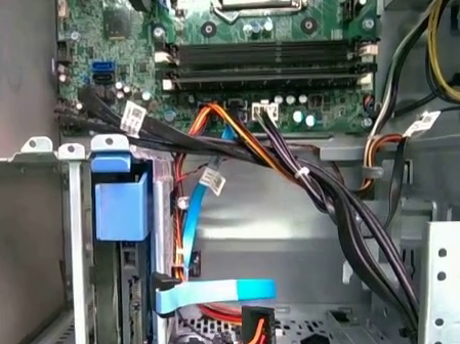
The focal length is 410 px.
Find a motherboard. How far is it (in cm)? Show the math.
Pixel: (172, 32)
Edges: (58, 42), (376, 42)
Apparent size = 376 - 58 = 318 px
True size ≈ 23.7 cm
Distance from the camera = focal length · true size / apparent size = 410 · 23.7 / 318 = 30.6 cm
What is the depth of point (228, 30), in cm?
30.9
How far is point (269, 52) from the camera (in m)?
0.301
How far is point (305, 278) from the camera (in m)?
0.337
